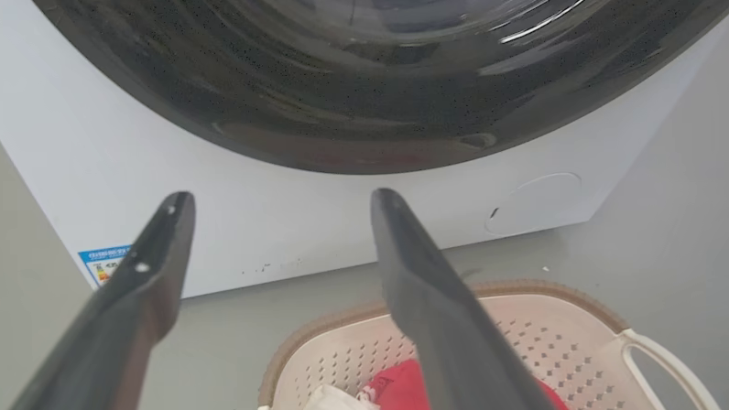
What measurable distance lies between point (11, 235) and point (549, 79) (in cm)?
68.9

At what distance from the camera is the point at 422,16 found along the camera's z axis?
1.103ft

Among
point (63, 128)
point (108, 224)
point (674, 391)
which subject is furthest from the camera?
point (674, 391)

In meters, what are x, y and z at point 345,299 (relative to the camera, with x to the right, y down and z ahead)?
(-0.024, 0.115, 0.558)

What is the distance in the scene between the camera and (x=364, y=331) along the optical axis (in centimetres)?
40.3

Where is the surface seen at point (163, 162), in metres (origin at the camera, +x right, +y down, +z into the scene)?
(-0.165, -0.034, 0.348)

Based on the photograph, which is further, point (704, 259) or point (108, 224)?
point (704, 259)

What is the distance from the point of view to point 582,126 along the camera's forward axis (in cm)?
48.3

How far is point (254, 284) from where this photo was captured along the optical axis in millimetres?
526

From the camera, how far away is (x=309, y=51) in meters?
0.308

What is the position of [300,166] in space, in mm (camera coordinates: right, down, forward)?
(-51, -31, 353)

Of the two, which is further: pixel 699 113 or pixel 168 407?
pixel 699 113

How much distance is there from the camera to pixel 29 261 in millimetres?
545

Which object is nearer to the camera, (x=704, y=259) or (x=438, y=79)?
(x=438, y=79)

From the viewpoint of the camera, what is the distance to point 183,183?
14.64 inches

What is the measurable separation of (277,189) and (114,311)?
350 millimetres

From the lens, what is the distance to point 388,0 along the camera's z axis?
0.331m

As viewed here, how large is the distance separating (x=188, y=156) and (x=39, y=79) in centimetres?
12.1

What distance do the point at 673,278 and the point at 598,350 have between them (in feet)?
0.919

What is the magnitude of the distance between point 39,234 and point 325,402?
46.7 centimetres

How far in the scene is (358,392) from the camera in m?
0.458

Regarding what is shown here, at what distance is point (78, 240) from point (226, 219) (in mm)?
138

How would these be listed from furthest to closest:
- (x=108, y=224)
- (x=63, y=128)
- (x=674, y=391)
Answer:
(x=674, y=391)
(x=108, y=224)
(x=63, y=128)
